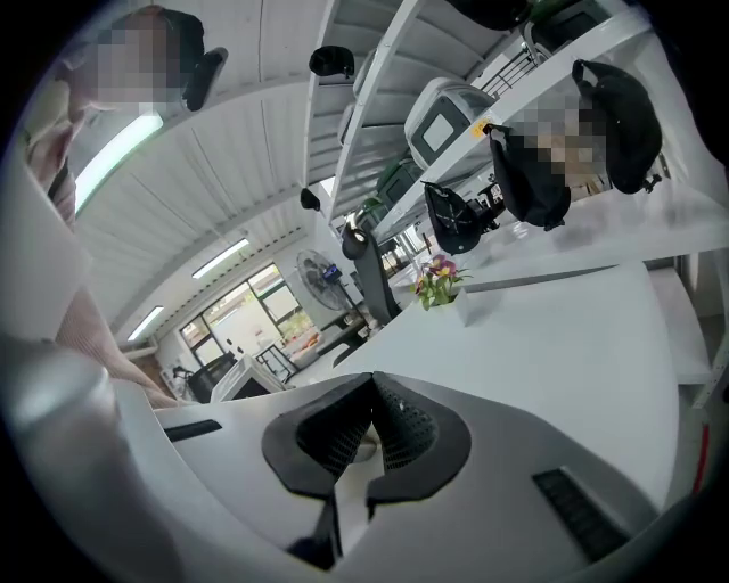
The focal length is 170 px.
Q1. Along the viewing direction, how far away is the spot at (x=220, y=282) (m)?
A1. It's about 3.52 metres away.

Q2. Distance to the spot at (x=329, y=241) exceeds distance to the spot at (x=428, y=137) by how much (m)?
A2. 3.87 metres more distance.

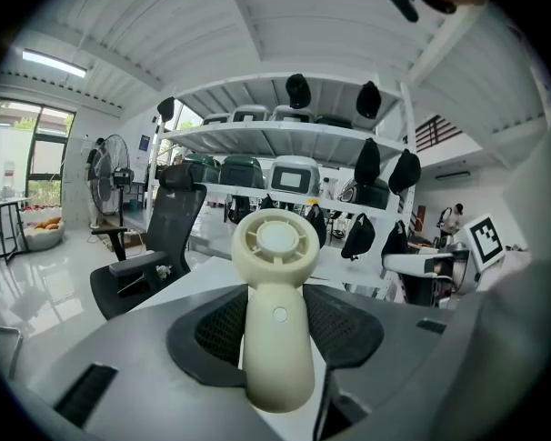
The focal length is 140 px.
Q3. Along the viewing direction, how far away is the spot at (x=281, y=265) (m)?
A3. It's about 0.09 metres away.

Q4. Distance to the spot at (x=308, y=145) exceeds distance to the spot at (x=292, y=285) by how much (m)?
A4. 0.85 metres more distance.

